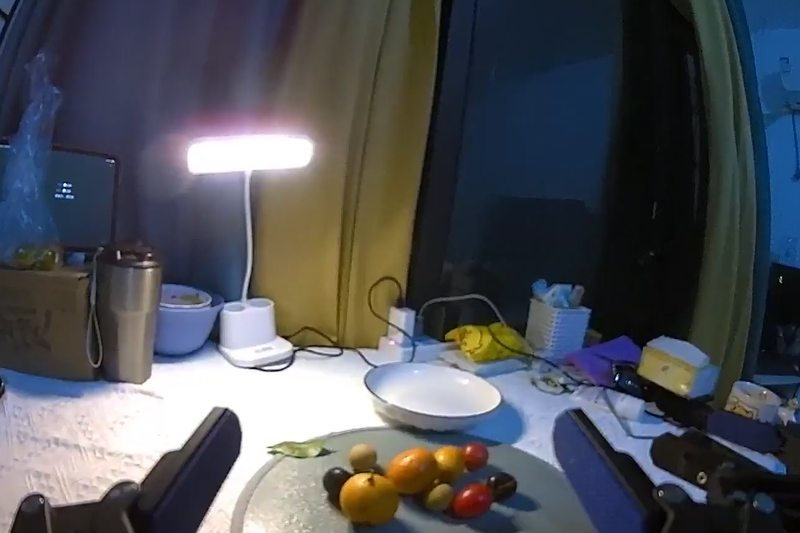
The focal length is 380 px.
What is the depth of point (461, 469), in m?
0.316
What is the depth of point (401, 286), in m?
0.661
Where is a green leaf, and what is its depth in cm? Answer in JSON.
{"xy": [292, 449], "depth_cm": 33.7}
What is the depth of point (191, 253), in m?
0.565
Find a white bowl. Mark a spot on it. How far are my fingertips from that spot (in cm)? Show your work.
Where the fingertips would meet: pixel (393, 405), depth: about 13.1 cm
White bowl: pixel (422, 396), depth: about 49.6 cm
Forward = object depth - fingertip depth = 49.6 - 13.1 = 36.5 cm
Right of the fingertips: about 3.8 cm
Down from the fingertips: about 8.5 cm
Total distance = sqrt(forward^2 + right^2 + down^2) = sqrt(36.5^2 + 3.8^2 + 8.5^2) = 37.7 cm
